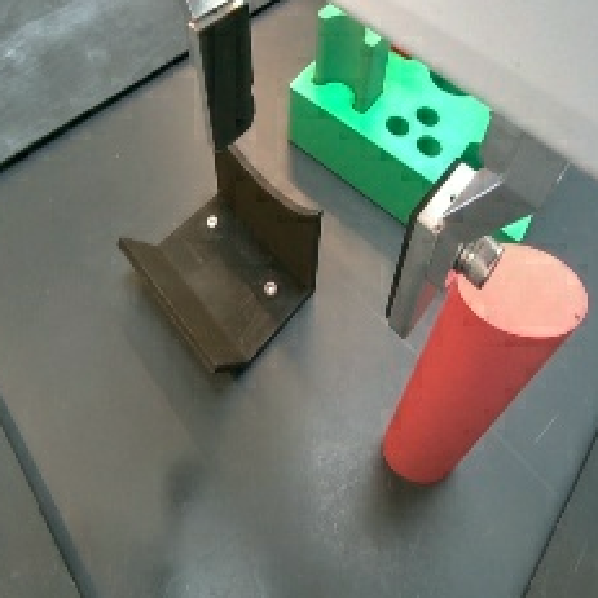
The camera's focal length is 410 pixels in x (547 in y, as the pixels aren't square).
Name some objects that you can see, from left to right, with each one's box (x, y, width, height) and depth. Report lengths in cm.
green block with holes: [290, 5, 199, 218]; 37.3 cm
red cylinder: [383, 246, 205, 238]; 16.4 cm

